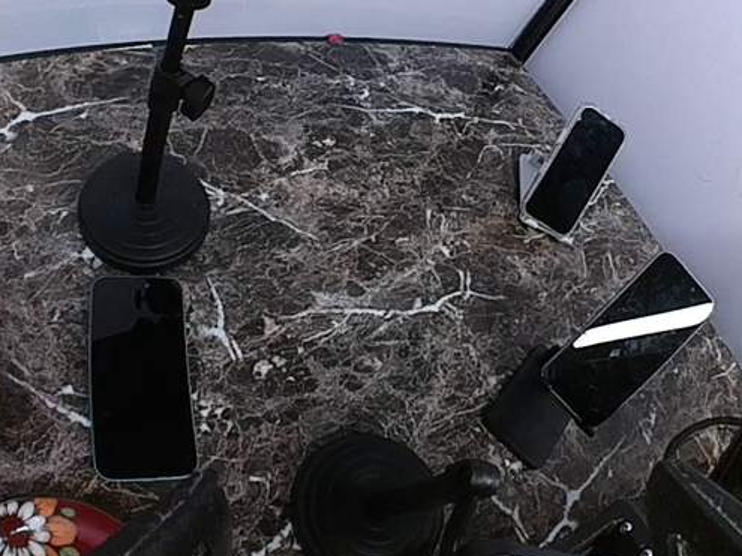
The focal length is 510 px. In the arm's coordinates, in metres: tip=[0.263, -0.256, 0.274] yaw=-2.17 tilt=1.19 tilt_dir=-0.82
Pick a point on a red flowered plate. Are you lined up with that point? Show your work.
Red flowered plate: pixel (33, 535)
Where the gripper would land if it went straight down: (243, 552)
Gap right in the picture: about -0.133 m
Gap up in the picture: about -0.024 m, after correcting for the viewing angle (in raw pixels, the point is above the landing spot)
Picture right, in the arm's axes = (cos(yaw), sin(yaw)) = (cos(-2.17), sin(-2.17)) = (-0.564, -0.826)
Picture up, in the arm's axes = (-sin(yaw), cos(yaw)) = (0.826, -0.564)
Move = gap right * picture right + gap up * picture up = -0.133 * (-0.564, -0.826) + (-0.024) * (0.826, -0.564) = (0.055, 0.123) m
Goal = tip + move = (0.263, -0.256) + (0.055, 0.123) = (0.318, -0.133) m
Length of the move = sqrt(0.055^2 + 0.123^2) = 0.135 m
Lined up (within 0.02 m)? 0.135 >= 0.02, so no
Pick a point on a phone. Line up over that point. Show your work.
Phone: pixel (140, 393)
Where the gripper would land if it went straight down: (243, 552)
Gap right in the picture: about -0.085 m
Gap up in the picture: about 0.089 m
Picture right, in the arm's axes = (cos(yaw), sin(yaw)) = (cos(-2.17), sin(-2.17)) = (-0.564, -0.826)
Picture up, in the arm's axes = (-sin(yaw), cos(yaw)) = (0.826, -0.564)
Move = gap right * picture right + gap up * picture up = -0.085 * (-0.564, -0.826) + 0.089 * (0.826, -0.564) = (0.121, 0.020) m
Goal = tip + move = (0.263, -0.256) + (0.121, 0.020) = (0.384, -0.236) m
Length of the move = sqrt(0.121^2 + 0.020^2) = 0.123 m
Lined up before moving (within 0.02 m)? 0.123 >= 0.02, so no
